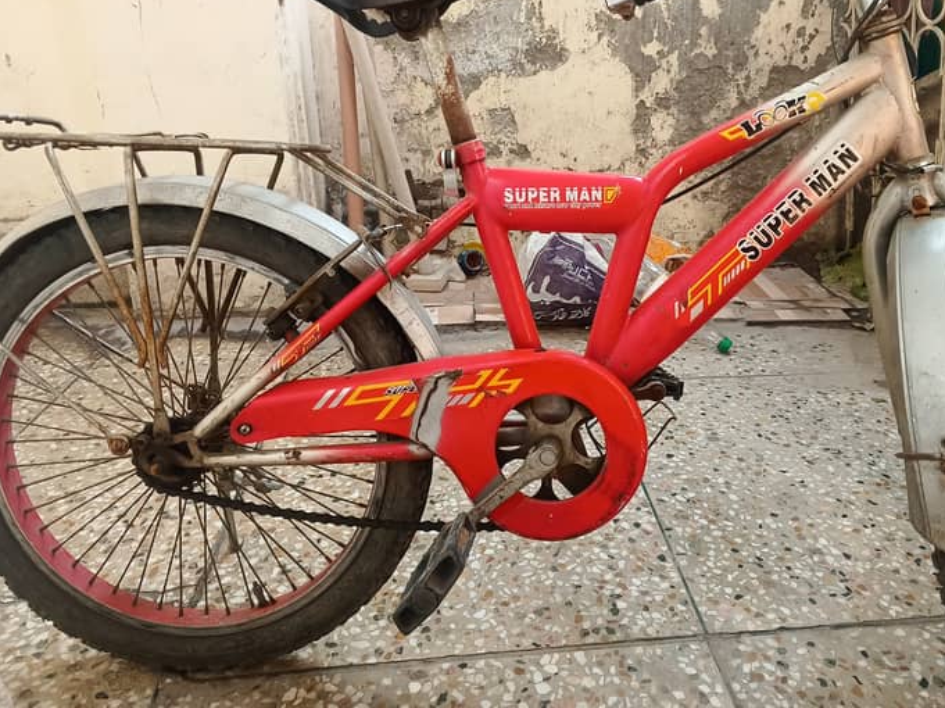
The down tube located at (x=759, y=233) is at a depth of 94.1 centimetres.
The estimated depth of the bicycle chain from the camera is 92.7 centimetres.
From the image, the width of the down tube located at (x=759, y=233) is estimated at 5.6 centimetres.
